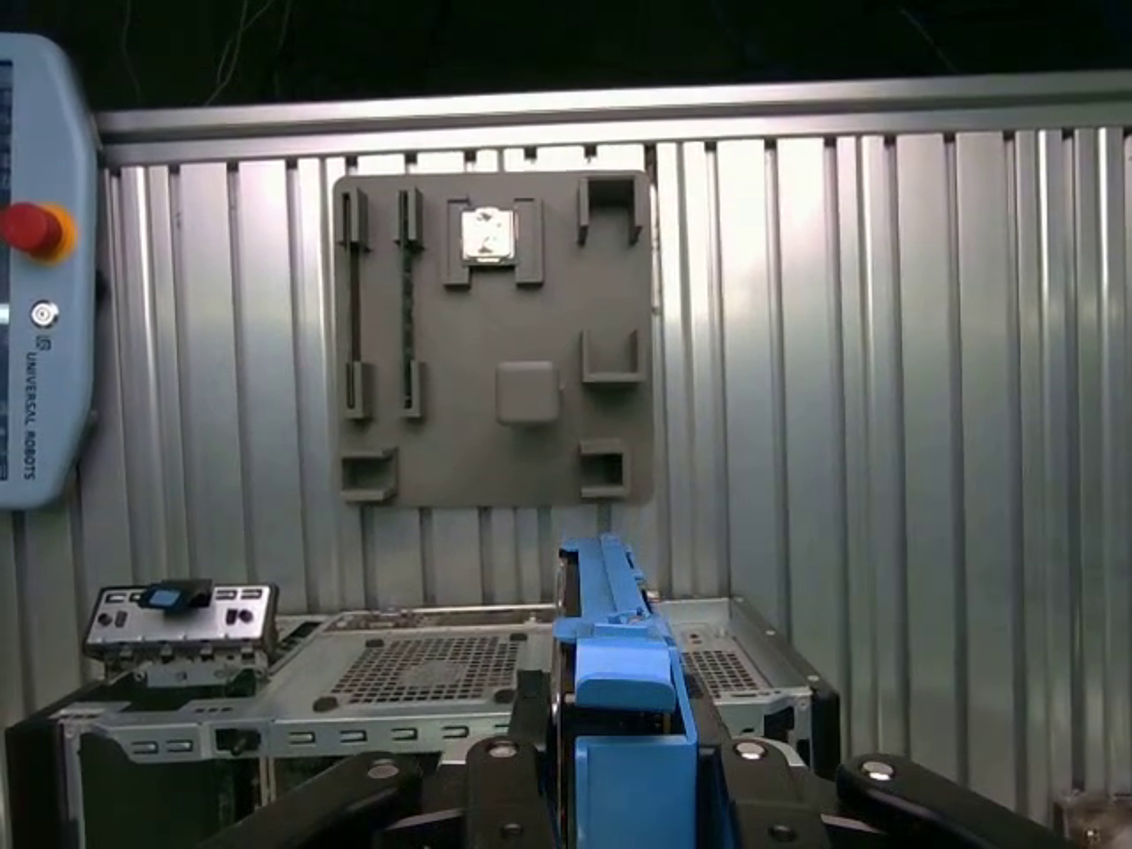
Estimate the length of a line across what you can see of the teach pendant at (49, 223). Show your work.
Actual size ≈ 28.7 cm
Edge pixels: (49, 41), (49, 503)
Size in the image = 503 - 41 = 462 px
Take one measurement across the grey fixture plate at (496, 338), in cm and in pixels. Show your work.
Actual size ≈ 21.7 cm
Edge pixels: (491, 172), (491, 504)
Size in the image = 504 - 172 = 332 px
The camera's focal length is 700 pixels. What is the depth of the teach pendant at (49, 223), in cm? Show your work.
Distance from the camera = focal length · actual size / size in the image = 700 · 28.7 / 462 = 43.5 cm
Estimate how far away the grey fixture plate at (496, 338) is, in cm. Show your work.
Distance from the camera = focal length · actual size / size in the image = 700 · 21.7 / 332 = 45.8 cm
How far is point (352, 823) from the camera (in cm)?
9.4
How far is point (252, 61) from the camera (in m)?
1.285
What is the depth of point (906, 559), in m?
0.469
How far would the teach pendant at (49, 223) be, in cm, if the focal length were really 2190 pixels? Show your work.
Distance from the camera = focal length · actual size / size in the image = 2190 · 28.7 / 462 = 136.0 cm
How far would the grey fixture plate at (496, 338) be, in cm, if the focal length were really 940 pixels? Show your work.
Distance from the camera = focal length · actual size / size in the image = 940 · 21.7 / 332 = 61.4 cm
